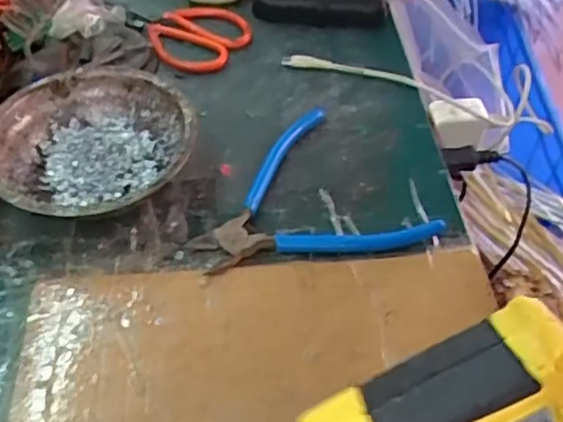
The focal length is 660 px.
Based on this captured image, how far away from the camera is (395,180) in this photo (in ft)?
1.443

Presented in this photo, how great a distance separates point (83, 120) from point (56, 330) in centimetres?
16.2

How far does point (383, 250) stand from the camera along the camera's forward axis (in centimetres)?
39.5

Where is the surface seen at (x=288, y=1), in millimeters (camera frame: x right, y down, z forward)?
(5, -173, 541)

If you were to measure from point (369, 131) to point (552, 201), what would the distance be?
0.699m

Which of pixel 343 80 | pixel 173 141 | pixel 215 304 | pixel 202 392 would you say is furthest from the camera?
pixel 343 80

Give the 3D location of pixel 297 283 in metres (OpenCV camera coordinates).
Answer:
(0.009, 0.042, 0.376)

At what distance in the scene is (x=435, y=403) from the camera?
0.174m

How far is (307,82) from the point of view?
49.5 centimetres

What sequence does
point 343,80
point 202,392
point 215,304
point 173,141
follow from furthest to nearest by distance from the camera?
point 343,80, point 173,141, point 215,304, point 202,392

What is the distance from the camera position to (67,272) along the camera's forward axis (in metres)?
0.381

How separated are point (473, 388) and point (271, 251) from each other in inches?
8.89

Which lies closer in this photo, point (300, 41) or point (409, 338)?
point (409, 338)

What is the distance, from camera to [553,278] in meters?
0.744

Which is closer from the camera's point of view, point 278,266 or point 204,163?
point 278,266

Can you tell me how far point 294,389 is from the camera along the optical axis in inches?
13.22

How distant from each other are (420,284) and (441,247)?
3.1 centimetres

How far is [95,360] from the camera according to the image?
34.2 centimetres

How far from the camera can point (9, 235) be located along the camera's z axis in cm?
40.6

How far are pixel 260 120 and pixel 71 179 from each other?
0.140 metres

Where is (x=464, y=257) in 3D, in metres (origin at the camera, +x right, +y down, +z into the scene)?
(0.110, 0.028, 0.394)

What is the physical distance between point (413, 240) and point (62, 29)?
322mm

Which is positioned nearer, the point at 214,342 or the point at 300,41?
the point at 214,342
